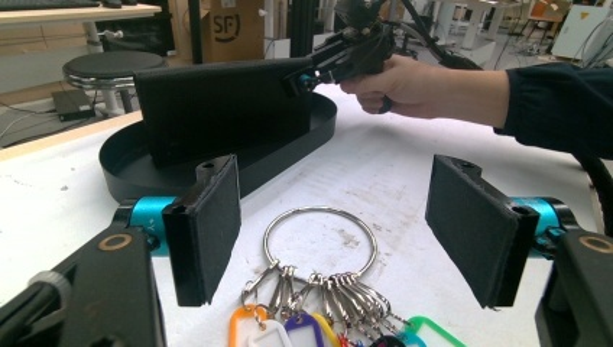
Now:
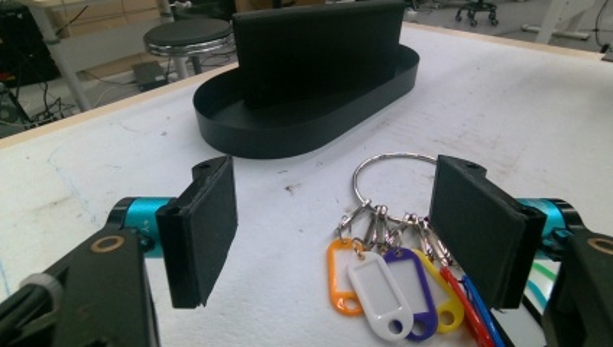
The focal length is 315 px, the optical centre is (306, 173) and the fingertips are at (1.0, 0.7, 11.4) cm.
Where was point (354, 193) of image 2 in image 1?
[264, 252]
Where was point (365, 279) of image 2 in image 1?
out of view
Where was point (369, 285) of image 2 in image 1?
out of view
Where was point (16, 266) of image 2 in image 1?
out of view
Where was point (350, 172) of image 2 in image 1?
[263, 229]
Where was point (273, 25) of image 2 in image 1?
[180, 82]
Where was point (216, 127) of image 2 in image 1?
[121, 185]
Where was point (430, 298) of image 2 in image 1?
out of view
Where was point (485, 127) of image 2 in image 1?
[393, 178]
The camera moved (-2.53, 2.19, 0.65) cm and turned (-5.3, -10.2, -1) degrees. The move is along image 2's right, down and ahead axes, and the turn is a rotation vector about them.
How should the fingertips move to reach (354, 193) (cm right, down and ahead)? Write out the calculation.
Same point in image 1: (264, 252)
Lens distortion: small
With the camera's turn undone = (264, 252) rotated by (5.3, 10.2, 1) degrees = (320, 221)
Disparity in x = 320 − 354 = -34 px
Pixels from centre = 320 − 306 = 14 px
Depth = (focal length × move right − pixels from centre × move ahead) ÷ disparity = (315 × (-2.53) − 14 × 0.65) ÷ (-34) = (-796.95 − 9.1) ÷ (-34) = -806.05 ÷ (-34) = 23.7 cm
Right of the camera = (x − centre x) × depth ÷ focal length = (354 − 306) × 23.7 ÷ 315 = 3.6 cm
Down from the camera = (y − centre y) × depth ÷ focal length = (193 − 173) × 23.7 ÷ 315 = 1.5 cm
From the fingertips = (right, down, depth) − fingertips = (3.6, 1.5, 23.7) − (1.0, 0.7, 11.4) = (2.6, 0.8, 12.3) cm
If I closed now, would that point be between the fingertips? no
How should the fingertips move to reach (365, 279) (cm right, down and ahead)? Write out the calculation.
Same point in image 1: out of view, so can't triangulate
Depth ≈ 17.2 cm
Right of the camera = (x − centre x) × depth ÷ focal length = (365 − 306) × 17.2 ÷ 315 = 3.2 cm
Down from the camera = (y − centre y) × depth ÷ focal length = (279 − 173) × 17.2 ÷ 315 = 5.8 cm
From the fingertips = (right, down, depth) − fingertips = (3.2, 5.8, 17.2) − (1.0, 0.7, 11.4) = (2.2, 5.1, 5.8) cm
If I closed now, would that point be between the fingertips? no
